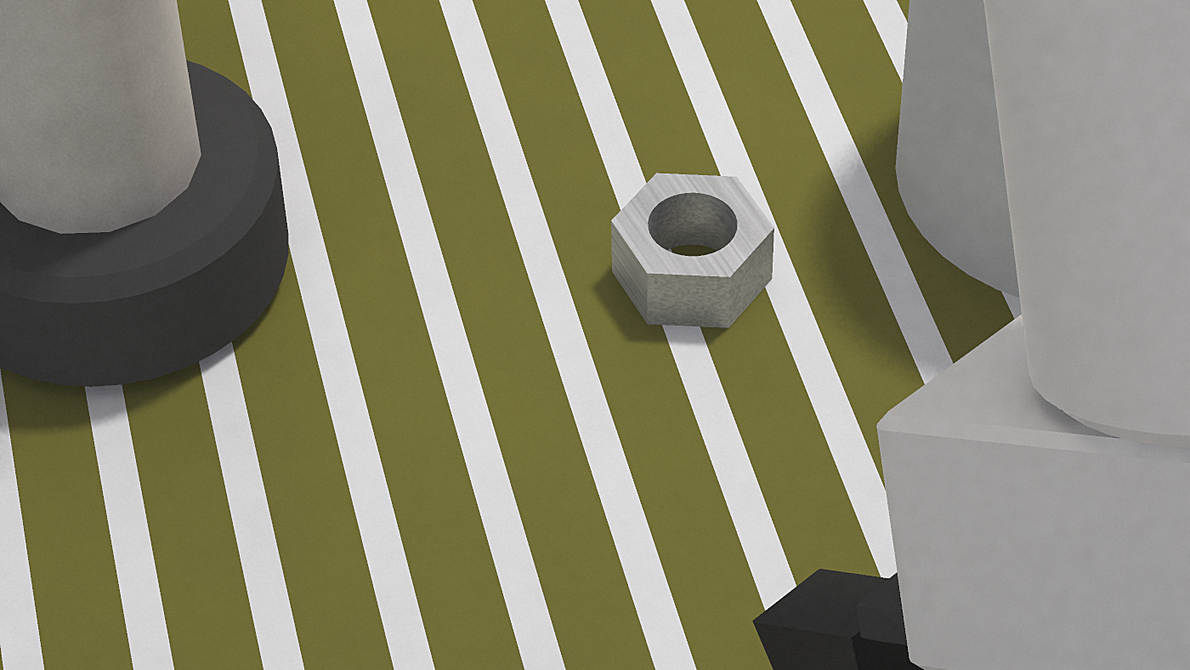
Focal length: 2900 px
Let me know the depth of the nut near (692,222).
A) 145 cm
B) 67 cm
B
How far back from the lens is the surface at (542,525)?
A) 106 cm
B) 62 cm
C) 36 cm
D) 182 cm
B
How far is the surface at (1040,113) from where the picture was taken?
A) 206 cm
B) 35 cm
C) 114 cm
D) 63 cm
B
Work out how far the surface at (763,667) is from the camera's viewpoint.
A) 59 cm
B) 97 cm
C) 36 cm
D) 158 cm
A
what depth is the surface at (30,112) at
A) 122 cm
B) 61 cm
B
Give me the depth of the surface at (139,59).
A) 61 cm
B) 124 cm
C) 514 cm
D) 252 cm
A
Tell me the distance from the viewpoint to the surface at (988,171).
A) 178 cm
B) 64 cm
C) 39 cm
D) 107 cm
B
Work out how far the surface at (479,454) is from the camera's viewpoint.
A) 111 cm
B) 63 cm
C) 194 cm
B
